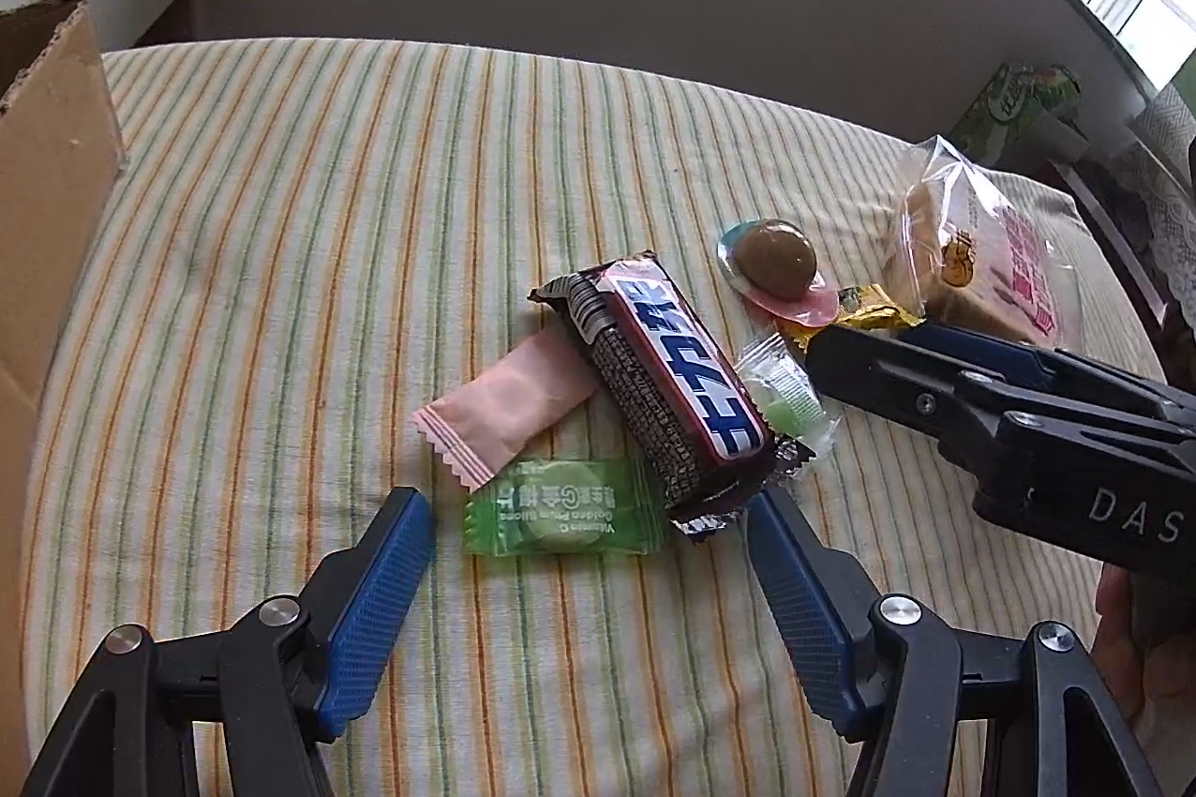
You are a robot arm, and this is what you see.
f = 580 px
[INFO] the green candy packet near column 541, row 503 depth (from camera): 0.122 m
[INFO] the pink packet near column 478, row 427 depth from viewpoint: 0.124 m
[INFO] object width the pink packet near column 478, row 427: 0.020 m
